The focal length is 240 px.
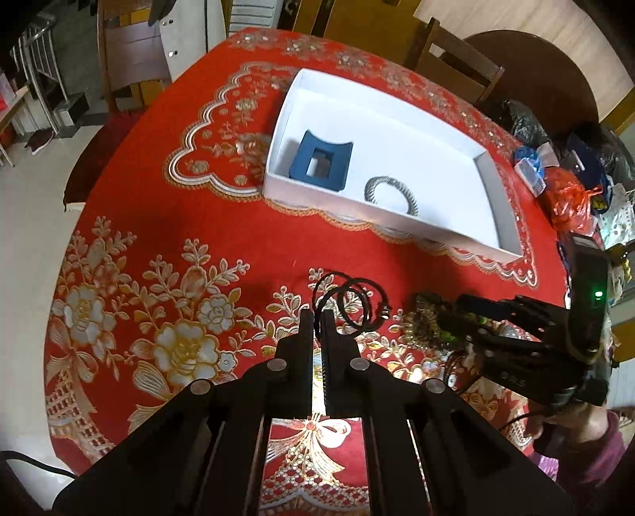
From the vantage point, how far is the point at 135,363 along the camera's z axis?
13.4 cm

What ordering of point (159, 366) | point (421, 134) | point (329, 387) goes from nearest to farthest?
point (329, 387) → point (159, 366) → point (421, 134)

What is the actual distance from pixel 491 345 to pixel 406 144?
268 mm

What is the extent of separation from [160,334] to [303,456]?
0.141 meters

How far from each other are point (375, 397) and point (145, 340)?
16.5 cm

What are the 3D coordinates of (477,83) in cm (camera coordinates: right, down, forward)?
(67.5, -73.0, 64.3)

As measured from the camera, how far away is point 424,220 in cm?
20.7

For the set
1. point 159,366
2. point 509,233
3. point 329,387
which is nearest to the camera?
point 329,387

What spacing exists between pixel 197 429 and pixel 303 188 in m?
0.172

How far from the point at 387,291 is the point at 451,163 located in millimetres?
248

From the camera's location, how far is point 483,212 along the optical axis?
0.295 metres

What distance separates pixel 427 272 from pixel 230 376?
201 millimetres

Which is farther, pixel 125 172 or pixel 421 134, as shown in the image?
pixel 421 134

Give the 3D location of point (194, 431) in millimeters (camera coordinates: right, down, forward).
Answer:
(-32, 46, 48)

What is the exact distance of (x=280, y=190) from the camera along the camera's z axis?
194 millimetres

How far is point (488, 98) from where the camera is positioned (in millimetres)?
676

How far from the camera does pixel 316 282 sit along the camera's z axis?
0.636ft

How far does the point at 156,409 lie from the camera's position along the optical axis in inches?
4.98

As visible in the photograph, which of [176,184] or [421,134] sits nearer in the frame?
[176,184]

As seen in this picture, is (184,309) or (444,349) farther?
(444,349)

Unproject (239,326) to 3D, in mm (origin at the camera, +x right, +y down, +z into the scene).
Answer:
(-54, 48, 167)

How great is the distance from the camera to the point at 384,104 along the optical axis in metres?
0.292

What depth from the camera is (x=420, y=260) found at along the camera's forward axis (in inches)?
9.05
